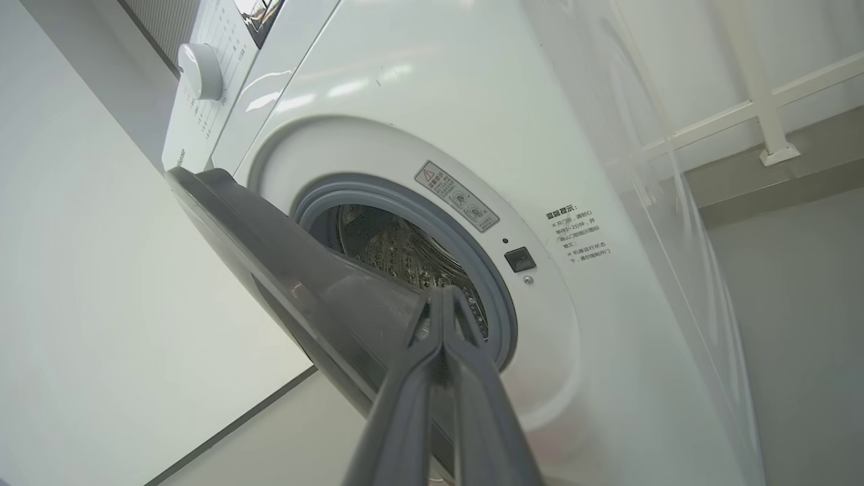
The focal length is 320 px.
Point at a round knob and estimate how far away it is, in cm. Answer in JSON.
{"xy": [200, 71], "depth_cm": 29.5}
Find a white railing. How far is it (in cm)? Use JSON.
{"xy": [762, 108], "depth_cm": 63.2}
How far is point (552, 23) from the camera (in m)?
0.18
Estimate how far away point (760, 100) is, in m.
0.62
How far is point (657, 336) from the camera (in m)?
0.22
